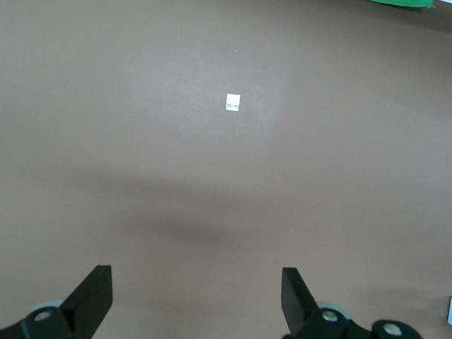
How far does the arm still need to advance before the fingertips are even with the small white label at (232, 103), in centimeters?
About 39.3 cm.
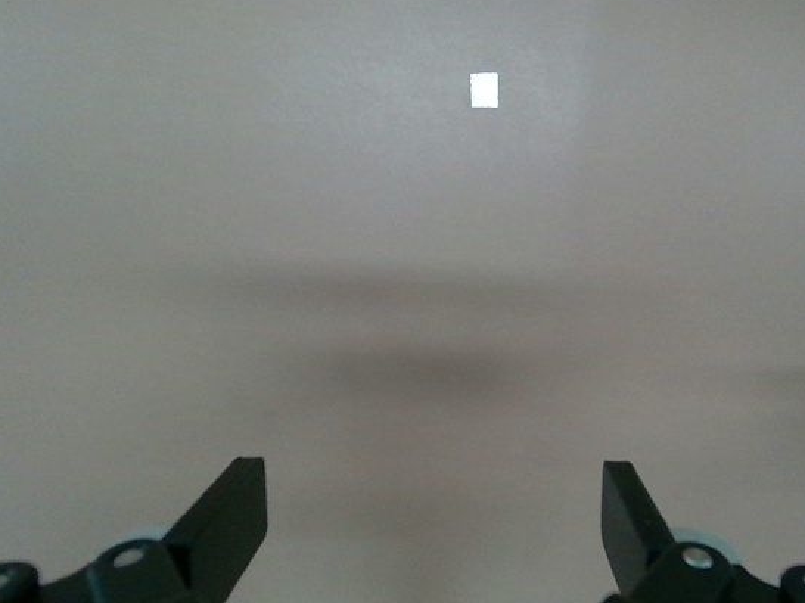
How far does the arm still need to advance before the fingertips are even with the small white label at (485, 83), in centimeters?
About 37.1 cm.
